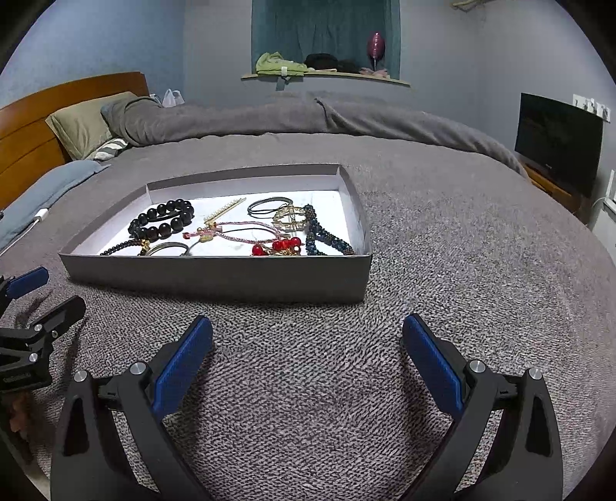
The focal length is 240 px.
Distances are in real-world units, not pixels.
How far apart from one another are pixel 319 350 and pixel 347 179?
0.184 meters

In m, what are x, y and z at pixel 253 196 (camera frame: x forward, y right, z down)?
(0.291, -0.066, -0.071)

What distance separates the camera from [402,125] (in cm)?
64.2

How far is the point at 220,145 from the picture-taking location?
59.6cm

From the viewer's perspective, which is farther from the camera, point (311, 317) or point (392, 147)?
point (392, 147)

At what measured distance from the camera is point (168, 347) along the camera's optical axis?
0.079m

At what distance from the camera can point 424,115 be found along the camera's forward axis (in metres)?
0.643

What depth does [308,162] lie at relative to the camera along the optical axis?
413mm

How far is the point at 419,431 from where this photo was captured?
0.084m

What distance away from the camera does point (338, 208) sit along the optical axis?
252 millimetres

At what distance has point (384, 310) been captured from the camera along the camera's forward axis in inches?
5.28

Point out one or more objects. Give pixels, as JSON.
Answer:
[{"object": "TV", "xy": [558, 142]}, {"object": "dark blue beaded strand", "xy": [327, 239]}, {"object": "wooden headboard", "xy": [30, 127]}]

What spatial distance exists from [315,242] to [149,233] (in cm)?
17.7

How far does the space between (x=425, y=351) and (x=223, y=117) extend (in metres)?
0.909

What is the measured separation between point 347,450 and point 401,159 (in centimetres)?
50.4

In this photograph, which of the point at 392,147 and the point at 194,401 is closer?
the point at 194,401

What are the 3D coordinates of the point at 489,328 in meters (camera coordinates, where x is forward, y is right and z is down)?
(0.117, 0.124, 0.051)
